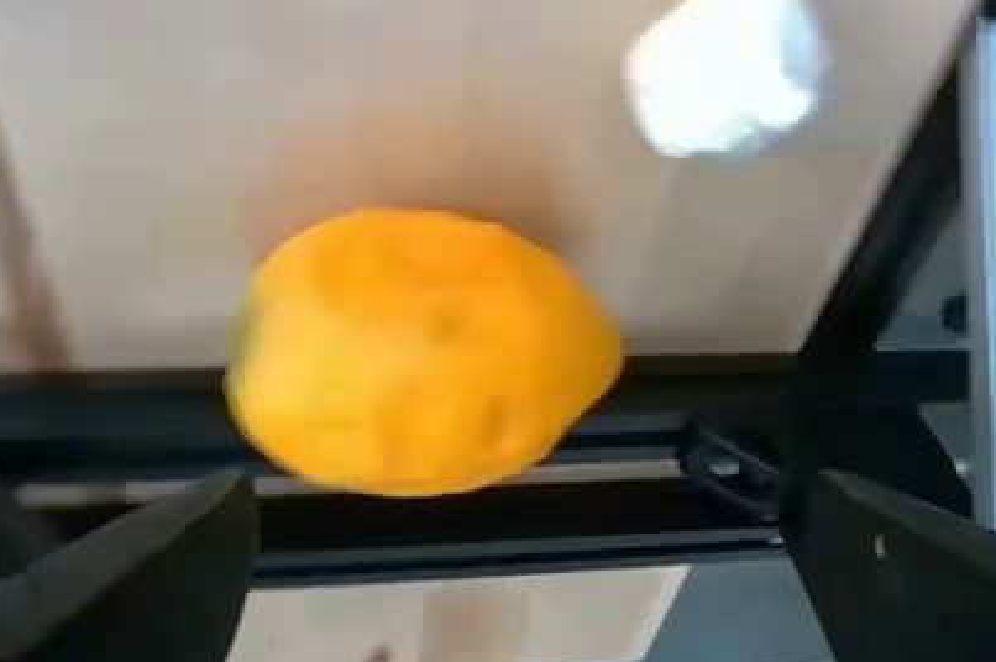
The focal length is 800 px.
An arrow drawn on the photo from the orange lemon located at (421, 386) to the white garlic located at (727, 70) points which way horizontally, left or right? right
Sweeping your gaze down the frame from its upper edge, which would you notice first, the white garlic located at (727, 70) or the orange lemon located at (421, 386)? the white garlic
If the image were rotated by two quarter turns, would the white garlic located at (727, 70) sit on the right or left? left
